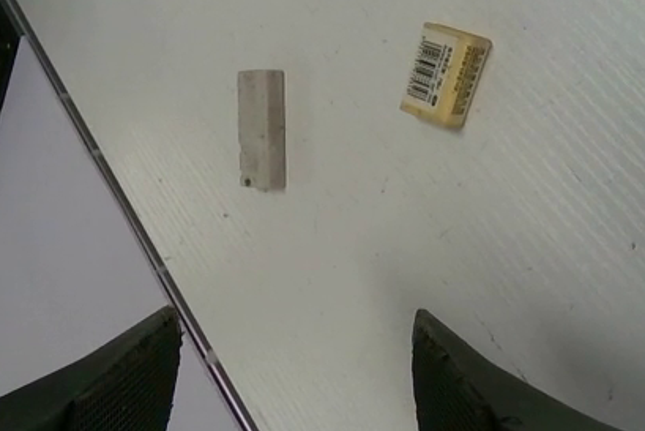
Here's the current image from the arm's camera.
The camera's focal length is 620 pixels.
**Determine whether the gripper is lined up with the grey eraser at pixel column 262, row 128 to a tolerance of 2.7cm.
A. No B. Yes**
A. No

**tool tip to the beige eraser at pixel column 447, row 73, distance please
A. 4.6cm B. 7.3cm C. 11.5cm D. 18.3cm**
C. 11.5cm

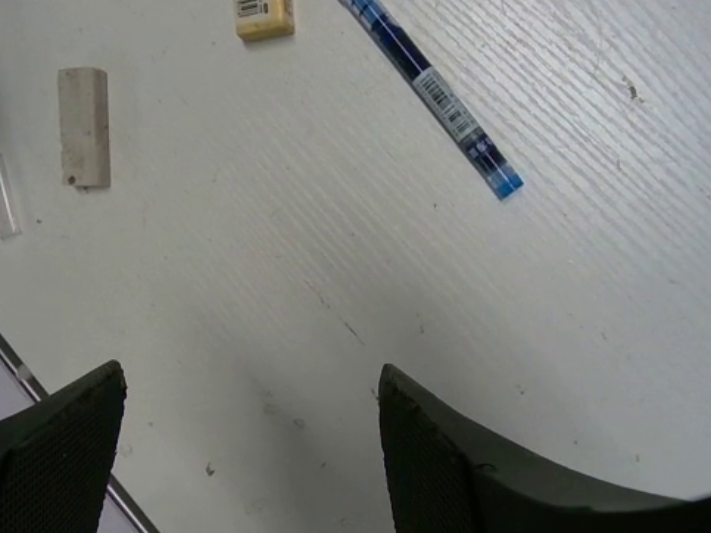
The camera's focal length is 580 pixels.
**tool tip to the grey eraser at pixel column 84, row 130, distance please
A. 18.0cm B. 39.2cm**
A. 18.0cm

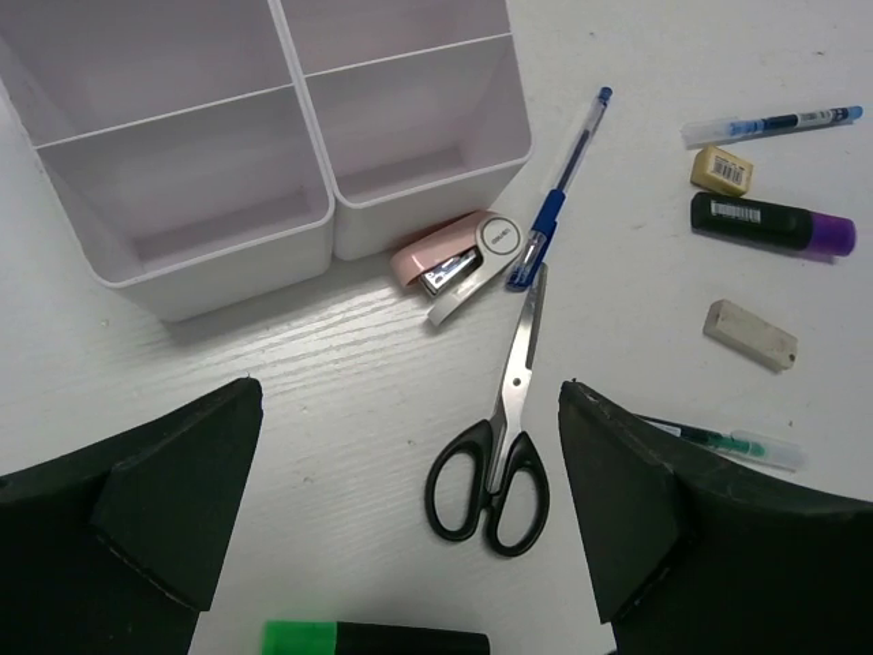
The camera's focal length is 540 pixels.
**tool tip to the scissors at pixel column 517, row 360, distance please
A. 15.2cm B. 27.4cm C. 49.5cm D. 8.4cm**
A. 15.2cm

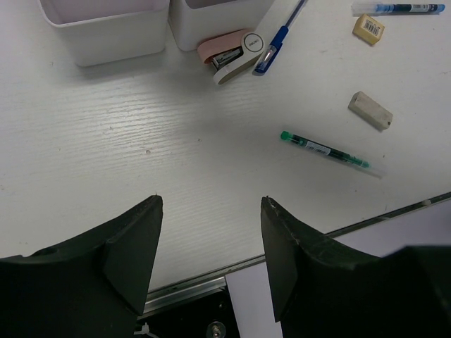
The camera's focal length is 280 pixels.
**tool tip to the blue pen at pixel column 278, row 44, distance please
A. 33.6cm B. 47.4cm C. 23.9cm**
C. 23.9cm

